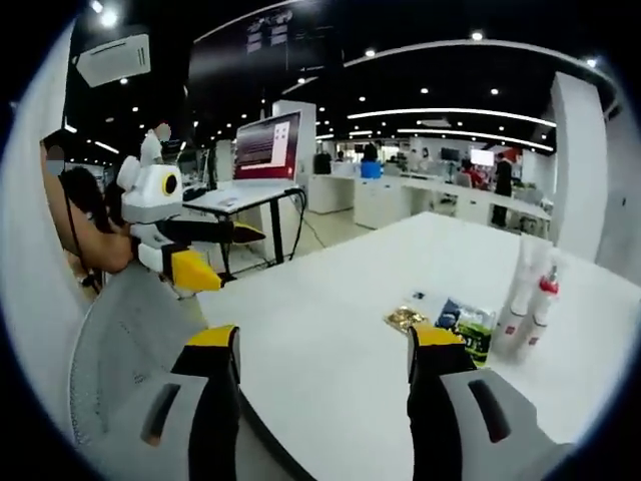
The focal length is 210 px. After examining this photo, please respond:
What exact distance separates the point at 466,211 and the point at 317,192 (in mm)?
2606

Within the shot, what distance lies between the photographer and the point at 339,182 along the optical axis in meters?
3.97

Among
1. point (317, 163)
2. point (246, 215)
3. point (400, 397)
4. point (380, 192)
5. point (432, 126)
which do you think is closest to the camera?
point (400, 397)

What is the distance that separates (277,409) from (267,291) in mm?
274

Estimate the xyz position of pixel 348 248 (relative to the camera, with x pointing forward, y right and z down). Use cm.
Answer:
(66.4, 8.0, 3.6)

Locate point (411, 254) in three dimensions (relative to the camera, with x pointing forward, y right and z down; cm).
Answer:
(61.1, 27.2, 5.4)

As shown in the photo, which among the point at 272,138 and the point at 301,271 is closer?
the point at 301,271

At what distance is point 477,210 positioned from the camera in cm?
185.4

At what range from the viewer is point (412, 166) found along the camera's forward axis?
208.09 inches

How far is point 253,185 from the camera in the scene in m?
0.68

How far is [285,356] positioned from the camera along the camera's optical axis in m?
0.28

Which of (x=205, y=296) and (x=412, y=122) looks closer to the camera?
(x=205, y=296)

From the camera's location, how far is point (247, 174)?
724 mm

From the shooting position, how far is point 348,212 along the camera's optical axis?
410.9 cm

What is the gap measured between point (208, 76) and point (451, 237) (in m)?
4.13

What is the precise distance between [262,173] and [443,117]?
6.19 m

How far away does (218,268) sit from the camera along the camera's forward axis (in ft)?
6.02
